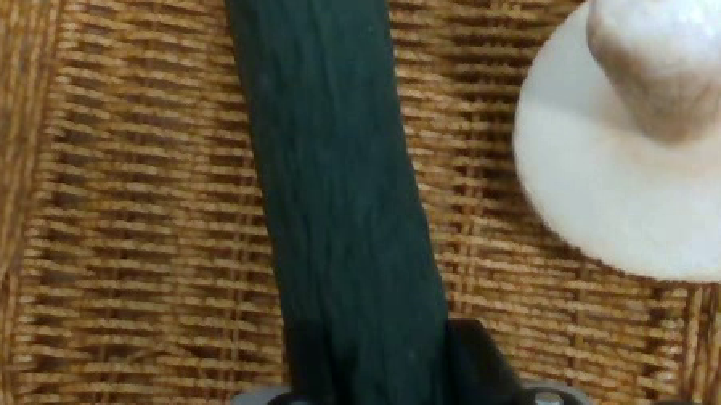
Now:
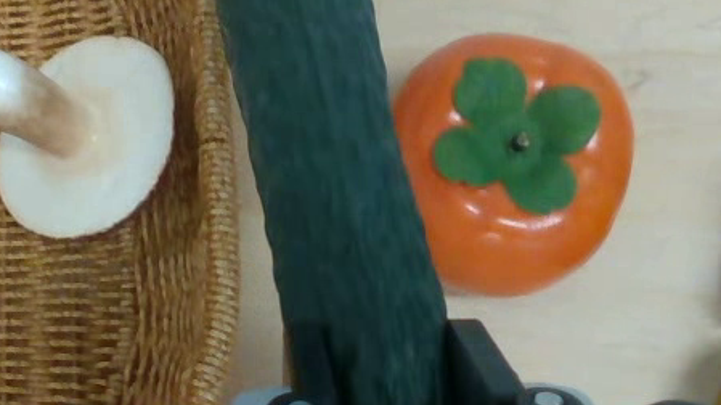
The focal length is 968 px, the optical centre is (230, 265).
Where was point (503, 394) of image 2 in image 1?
on the gripper
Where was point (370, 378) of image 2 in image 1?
moved
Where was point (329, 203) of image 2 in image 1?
moved
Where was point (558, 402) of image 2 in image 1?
on the gripper
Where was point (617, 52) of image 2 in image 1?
out of view
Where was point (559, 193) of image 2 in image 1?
out of view
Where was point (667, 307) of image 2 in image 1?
out of view
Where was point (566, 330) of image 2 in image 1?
out of view
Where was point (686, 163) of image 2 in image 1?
out of view
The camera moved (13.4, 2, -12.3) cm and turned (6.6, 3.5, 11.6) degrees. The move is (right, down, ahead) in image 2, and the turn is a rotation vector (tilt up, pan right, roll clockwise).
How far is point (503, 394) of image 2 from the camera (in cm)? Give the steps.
Match in image 1: it moves with the camera, so can't triangulate
Estimated depth ≈ 15.6 cm
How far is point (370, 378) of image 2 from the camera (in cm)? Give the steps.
Match in image 1: it moved, so can't triangulate
Estimated depth ≈ 17.9 cm
